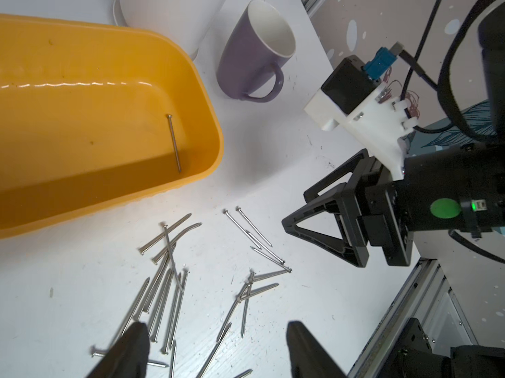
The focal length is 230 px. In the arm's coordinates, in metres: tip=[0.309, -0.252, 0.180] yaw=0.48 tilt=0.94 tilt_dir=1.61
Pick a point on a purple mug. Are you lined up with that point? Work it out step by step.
Purple mug: pixel (261, 44)
Spot straight below the gripper: (137, 307)
Gap right in the picture: about 0.095 m
Gap up in the picture: about 0.282 m
Picture right, in the arm's axes = (cos(yaw), sin(yaw)) = (cos(0.48), sin(0.48)) = (0.887, 0.462)
Picture up, in the arm's axes = (-sin(yaw), cos(yaw)) = (-0.462, 0.887)
Move = gap right * picture right + gap up * picture up = 0.095 * (0.887, 0.462) + 0.282 * (-0.462, 0.887) = (-0.046, 0.294) m
Target = tip + move = (0.309, -0.252) + (-0.046, 0.294) = (0.263, 0.042) m
Length of the move = sqrt((-0.046)^2 + 0.294^2) = 0.298 m
Lined up (within 0.02 m)? 0.298 >= 0.02, so no
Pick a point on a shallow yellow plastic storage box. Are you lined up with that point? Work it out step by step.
Shallow yellow plastic storage box: pixel (35, 104)
Spot straight below the gripper: (137, 307)
Gap right in the picture: about -0.121 m
Gap up in the picture: about 0.179 m
Picture right, in the arm's axes = (cos(yaw), sin(yaw)) = (cos(0.48), sin(0.48)) = (0.887, 0.462)
Picture up, in the arm's axes = (-sin(yaw), cos(yaw)) = (-0.462, 0.887)
Move = gap right * picture right + gap up * picture up = -0.121 * (0.887, 0.462) + 0.179 * (-0.462, 0.887) = (-0.190, 0.103) m
Target = tip + move = (0.309, -0.252) + (-0.190, 0.103) = (0.119, -0.149) m
Length of the move = sqrt((-0.190)^2 + 0.103^2) = 0.216 m
Lined up (within 0.02 m)? 0.216 >= 0.02, so no
